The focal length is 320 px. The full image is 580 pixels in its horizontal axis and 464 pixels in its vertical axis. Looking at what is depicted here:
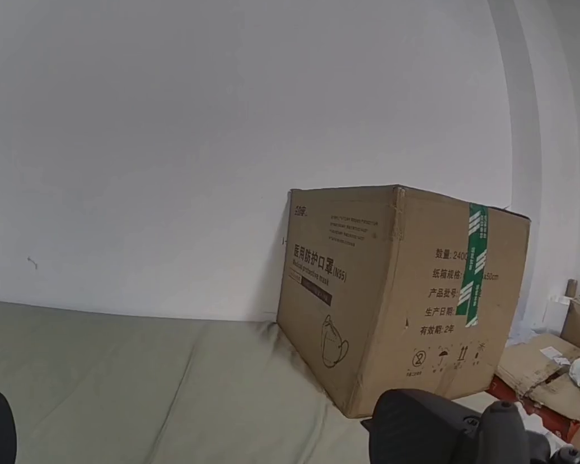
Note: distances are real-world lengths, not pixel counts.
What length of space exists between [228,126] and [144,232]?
476mm

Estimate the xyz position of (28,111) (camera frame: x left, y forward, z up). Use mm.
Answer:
(884, 799, 454)

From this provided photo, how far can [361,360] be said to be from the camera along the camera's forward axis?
0.644m

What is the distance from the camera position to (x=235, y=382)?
0.706 meters

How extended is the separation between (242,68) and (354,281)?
830 millimetres

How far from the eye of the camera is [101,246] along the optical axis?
94.7cm

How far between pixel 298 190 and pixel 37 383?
3.173 feet

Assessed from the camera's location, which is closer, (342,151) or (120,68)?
(120,68)

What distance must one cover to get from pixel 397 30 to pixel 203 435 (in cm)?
162.2

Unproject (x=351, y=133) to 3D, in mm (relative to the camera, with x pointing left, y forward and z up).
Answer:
(-253, 1217, 379)

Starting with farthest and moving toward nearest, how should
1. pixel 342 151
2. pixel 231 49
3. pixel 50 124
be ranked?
1. pixel 342 151
2. pixel 231 49
3. pixel 50 124

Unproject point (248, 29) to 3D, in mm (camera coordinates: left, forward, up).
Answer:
(107, 1049, 758)

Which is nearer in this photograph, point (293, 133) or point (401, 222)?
point (401, 222)

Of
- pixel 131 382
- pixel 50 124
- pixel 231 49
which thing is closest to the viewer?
pixel 131 382

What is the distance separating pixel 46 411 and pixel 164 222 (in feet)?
2.381

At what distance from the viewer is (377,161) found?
1.264 metres

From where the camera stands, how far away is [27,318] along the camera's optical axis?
747 mm

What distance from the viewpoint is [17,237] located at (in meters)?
0.827

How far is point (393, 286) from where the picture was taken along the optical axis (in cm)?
61.9

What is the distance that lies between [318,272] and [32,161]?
102.6 centimetres

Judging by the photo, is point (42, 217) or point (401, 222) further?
point (42, 217)

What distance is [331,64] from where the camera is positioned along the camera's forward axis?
1.166 metres

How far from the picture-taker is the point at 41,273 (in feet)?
2.854
